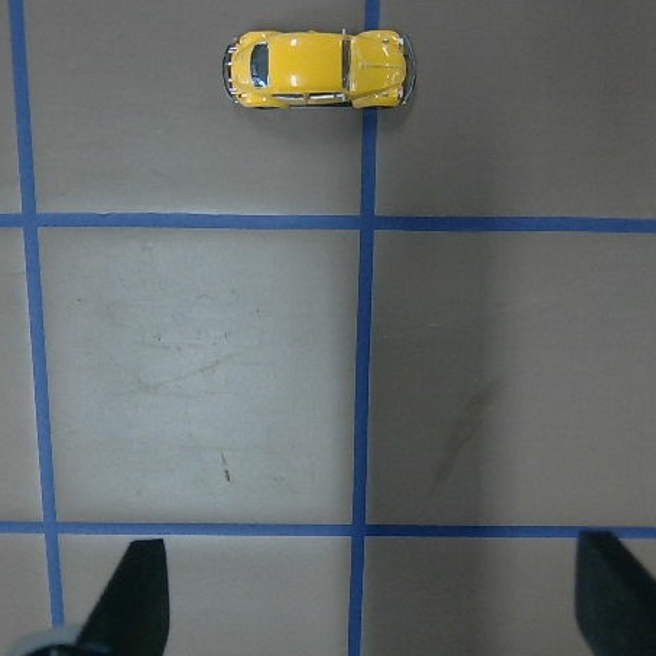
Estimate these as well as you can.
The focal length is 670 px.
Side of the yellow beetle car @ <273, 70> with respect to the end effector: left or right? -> left
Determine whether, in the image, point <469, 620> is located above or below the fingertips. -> below
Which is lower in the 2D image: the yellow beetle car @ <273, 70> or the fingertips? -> the fingertips
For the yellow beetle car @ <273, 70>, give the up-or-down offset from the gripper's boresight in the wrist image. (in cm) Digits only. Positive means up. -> 17.8
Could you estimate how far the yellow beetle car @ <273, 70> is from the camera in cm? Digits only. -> 42.0
